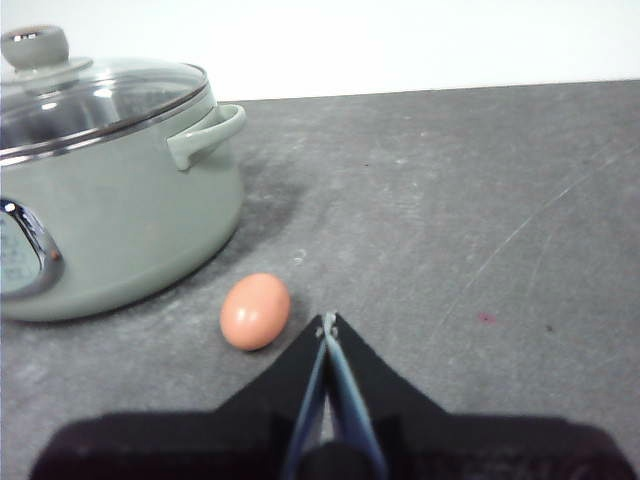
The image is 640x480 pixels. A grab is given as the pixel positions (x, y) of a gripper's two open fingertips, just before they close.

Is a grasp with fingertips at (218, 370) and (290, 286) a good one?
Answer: Yes

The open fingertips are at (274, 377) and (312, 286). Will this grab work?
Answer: No

